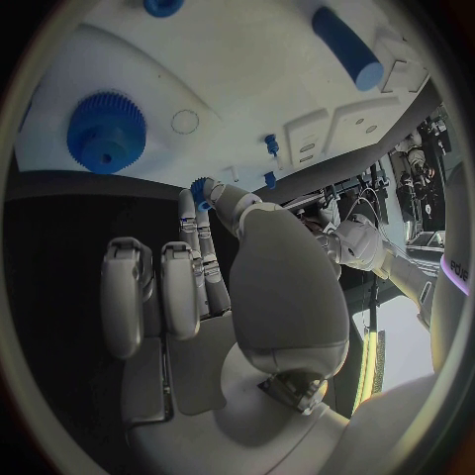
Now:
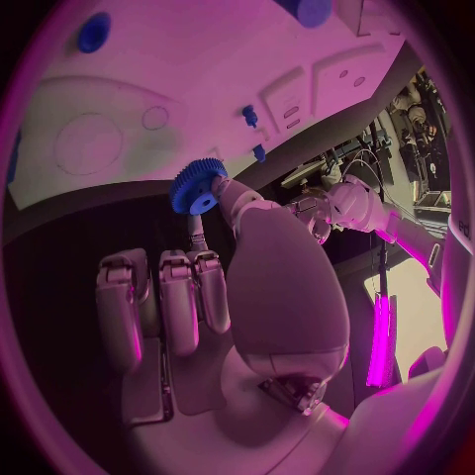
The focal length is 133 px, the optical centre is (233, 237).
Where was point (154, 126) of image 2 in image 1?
[183, 130]
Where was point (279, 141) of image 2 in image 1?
[290, 171]
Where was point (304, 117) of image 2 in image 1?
[317, 154]
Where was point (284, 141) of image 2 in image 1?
[293, 172]
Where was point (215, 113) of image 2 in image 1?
[241, 134]
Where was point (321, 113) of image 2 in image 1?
[331, 152]
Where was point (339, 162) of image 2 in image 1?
[337, 198]
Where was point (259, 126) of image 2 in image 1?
[278, 155]
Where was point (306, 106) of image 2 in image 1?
[321, 144]
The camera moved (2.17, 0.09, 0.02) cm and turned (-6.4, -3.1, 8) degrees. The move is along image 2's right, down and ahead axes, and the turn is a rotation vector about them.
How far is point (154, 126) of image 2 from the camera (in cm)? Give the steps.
Match in image 1: (183, 130)
Lens distortion: too large to triangulate
Estimated depth ≈ 9.4 cm
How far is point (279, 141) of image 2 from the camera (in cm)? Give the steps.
Match in image 1: (290, 171)
Lens distortion: too large to triangulate
Estimated depth ≈ 24.9 cm
